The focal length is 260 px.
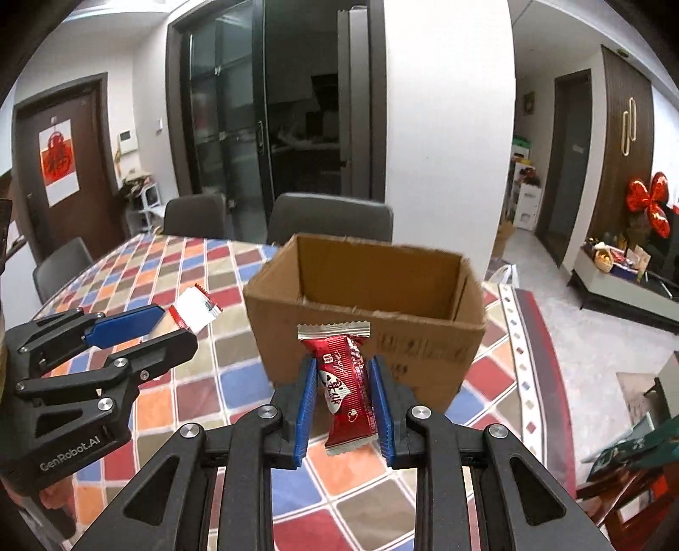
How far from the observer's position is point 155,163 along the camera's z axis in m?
1.523

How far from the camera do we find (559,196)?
6.824 ft

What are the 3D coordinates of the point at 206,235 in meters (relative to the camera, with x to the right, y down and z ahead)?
(-0.490, -0.202, 0.826)

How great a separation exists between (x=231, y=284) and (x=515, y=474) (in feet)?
1.864

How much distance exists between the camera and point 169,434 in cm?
25.1

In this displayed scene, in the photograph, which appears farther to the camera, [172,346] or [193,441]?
[172,346]

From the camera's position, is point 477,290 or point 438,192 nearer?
point 477,290

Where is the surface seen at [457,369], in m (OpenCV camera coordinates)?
(0.107, 0.073, 0.222)

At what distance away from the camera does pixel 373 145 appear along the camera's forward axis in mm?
1104

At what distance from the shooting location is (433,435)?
6.3 cm

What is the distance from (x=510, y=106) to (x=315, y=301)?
1.201 meters

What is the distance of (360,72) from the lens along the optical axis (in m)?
1.003

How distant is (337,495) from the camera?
0.211 m

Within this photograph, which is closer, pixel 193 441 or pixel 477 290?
pixel 193 441

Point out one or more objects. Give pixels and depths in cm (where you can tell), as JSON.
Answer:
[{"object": "packet", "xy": [195, 311], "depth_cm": 13.3}, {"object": "red snack bar wrapper", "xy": [346, 386], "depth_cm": 10.3}, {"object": "box", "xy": [364, 305]}]

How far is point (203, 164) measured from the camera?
5.139ft

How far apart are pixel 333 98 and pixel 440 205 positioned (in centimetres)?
97.6

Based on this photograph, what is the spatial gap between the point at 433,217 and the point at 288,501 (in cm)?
128.0
